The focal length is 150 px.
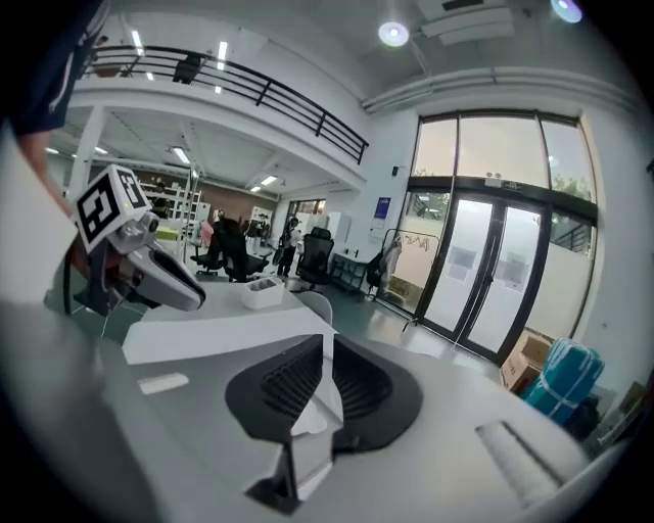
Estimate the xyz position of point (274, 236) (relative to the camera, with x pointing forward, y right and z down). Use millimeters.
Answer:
(5112, -1892, -774)

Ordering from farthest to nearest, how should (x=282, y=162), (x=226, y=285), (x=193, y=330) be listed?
(x=282, y=162), (x=226, y=285), (x=193, y=330)

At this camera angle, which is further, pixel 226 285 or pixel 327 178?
pixel 327 178

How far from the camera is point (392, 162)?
280.4cm

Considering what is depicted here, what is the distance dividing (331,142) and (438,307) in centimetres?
378.7

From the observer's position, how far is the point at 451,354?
5.210 ft

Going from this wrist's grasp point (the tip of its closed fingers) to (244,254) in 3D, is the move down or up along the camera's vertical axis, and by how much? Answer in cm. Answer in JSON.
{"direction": "up", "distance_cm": 9.9}

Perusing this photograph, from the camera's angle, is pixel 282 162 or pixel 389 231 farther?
pixel 282 162

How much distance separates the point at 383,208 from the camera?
292.7 centimetres

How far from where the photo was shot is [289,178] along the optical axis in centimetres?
436.6

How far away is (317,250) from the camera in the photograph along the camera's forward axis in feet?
8.113

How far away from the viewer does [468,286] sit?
6.121ft

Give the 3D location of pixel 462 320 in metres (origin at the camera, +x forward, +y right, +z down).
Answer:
(1.855, 2.066, 0.954)

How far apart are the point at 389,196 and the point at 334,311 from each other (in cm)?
239.7

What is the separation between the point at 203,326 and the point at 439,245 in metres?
2.926

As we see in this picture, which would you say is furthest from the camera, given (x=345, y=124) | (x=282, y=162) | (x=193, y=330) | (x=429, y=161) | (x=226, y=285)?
(x=282, y=162)

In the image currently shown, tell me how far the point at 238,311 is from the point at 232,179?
640.9 cm

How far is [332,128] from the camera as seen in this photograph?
2690 millimetres

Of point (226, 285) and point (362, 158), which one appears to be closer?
point (226, 285)

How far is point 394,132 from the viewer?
9.045ft

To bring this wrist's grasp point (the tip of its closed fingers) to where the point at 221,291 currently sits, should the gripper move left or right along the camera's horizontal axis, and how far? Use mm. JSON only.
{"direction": "left", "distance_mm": 483}

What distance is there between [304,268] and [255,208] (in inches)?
164.03

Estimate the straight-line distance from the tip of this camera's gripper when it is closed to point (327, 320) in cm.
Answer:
58.8

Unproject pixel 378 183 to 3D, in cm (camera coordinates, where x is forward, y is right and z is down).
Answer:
(305.8, 106.8, -163.8)

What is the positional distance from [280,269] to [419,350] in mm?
3179

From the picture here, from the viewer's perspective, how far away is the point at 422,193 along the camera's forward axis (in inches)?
101.78

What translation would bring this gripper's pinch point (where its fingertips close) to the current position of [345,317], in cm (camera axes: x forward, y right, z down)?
(206.1, 25.1, 80.3)
